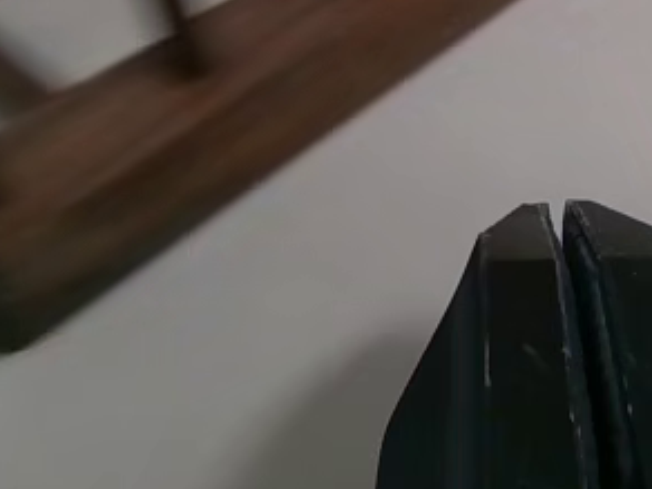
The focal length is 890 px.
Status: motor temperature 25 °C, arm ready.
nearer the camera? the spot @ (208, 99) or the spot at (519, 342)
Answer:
spot at (519, 342)
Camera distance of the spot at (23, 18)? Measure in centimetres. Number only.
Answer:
20.4
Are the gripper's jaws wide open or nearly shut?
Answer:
They are nearly shut, with only a narrow gap between them.
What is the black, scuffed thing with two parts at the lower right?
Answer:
It looks like the gripper's own pair of fingers.
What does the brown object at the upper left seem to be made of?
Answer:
It seems to be made of wood.
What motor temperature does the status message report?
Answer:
The status message reports a motor temperature of 25 °C.
